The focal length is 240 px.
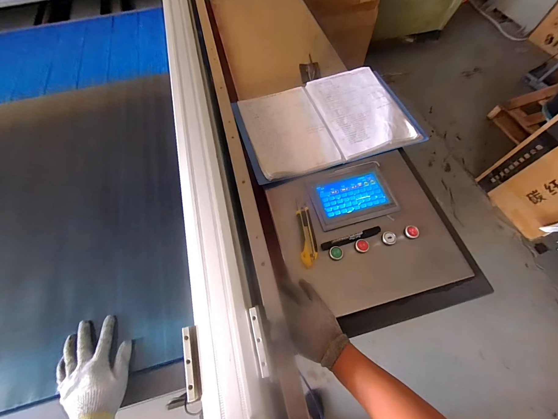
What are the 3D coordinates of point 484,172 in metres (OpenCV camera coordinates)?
(1.192, -0.217, 1.375)

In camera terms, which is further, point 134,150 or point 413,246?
point 134,150

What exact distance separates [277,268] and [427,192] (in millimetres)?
424

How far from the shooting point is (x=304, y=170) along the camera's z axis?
0.606m

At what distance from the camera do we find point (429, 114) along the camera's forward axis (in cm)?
173.4

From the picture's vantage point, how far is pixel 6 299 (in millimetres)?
481

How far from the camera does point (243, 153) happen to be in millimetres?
529

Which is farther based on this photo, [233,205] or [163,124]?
[163,124]

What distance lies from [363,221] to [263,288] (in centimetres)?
29.5

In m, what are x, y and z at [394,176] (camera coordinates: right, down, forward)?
(0.294, -0.084, 0.605)

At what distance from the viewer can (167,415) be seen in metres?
0.979

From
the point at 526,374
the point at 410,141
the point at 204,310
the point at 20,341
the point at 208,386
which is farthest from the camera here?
the point at 526,374

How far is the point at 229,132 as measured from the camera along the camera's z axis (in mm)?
550

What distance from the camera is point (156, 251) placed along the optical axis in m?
0.536

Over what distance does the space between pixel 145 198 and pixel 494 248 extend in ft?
5.005

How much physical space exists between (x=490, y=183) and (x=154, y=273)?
1.698m

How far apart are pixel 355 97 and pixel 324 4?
4.269 feet

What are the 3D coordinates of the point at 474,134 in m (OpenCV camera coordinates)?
(1.278, -0.493, 1.552)

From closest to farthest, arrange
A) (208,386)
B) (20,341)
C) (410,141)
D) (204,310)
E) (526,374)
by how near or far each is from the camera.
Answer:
(208,386) → (204,310) → (20,341) → (410,141) → (526,374)

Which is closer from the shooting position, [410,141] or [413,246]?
[413,246]

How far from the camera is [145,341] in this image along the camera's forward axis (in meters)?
0.449

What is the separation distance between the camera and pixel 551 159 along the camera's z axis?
1056mm

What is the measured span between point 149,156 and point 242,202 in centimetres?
36.3
